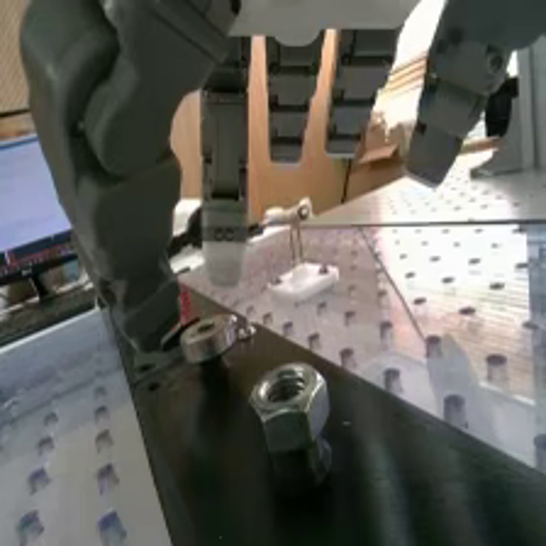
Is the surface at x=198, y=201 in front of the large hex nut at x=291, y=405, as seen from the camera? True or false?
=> False
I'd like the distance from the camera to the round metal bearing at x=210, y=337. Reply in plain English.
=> The distance from the camera to the round metal bearing at x=210, y=337 is 0.136 m.
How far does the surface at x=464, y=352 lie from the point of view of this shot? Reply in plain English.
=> The depth of the surface at x=464, y=352 is 0.121 m.
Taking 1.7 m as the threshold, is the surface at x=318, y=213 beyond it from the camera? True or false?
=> True
